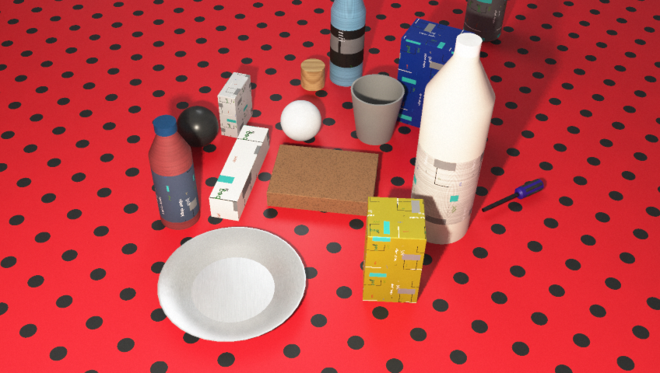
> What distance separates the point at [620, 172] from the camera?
1.177 meters
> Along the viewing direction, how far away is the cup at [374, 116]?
1.163 meters
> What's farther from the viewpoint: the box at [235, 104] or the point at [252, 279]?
the box at [235, 104]
